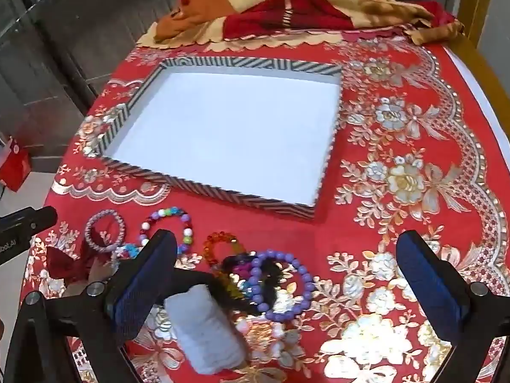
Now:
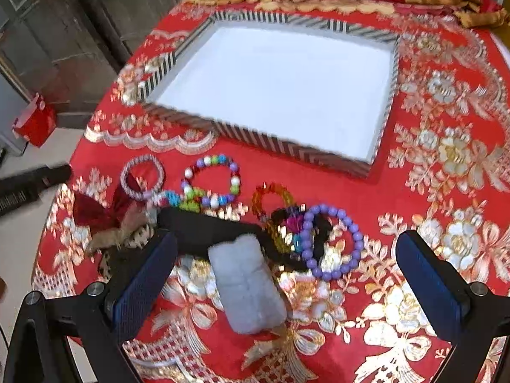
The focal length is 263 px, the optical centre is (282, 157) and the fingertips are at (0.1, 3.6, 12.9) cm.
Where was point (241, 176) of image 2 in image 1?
[193, 226]
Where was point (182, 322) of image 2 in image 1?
[154, 364]
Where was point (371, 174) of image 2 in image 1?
[318, 214]
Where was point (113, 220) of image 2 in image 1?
[82, 272]
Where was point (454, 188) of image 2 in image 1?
[406, 217]
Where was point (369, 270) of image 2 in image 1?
[322, 308]
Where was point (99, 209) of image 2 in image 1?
[69, 261]
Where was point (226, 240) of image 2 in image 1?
[180, 292]
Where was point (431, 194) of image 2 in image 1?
[382, 227]
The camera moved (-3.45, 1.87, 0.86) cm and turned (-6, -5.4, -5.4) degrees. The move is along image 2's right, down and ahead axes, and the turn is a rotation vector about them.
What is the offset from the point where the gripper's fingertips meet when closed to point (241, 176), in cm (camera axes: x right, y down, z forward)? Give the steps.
In image 1: (193, 226)
Lens distortion: too large to triangulate
Estimated depth ≈ 28.6 cm
Right of the camera = (x − centre x) × depth ÷ focal length = (241 − 282) × 28.6 ÷ 263 = -4.5 cm
Down from the camera = (y − centre y) × depth ÷ focal length = (176 − 157) × 28.6 ÷ 263 = 2.1 cm
From the fingertips = (right, down, depth) − fingertips = (-4.5, 2.1, 28.6) − (0.1, 3.6, 12.9) = (-4.6, -1.5, 15.7) cm
Would the fingertips close on that exact spot? no
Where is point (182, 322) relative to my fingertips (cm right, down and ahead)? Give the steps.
In image 1: (154, 364)
Lens distortion: too large to triangulate
Estimated depth ≈ 21.1 cm
Right of the camera ≈ -10.0 cm
Down from the camera ≈ 16.4 cm
From the fingertips = (right, down, depth) − fingertips = (-10.0, 16.4, 21.1) − (0.1, 3.6, 12.9) = (-10.1, 12.8, 8.2) cm
Would the fingertips close on that exact spot? no
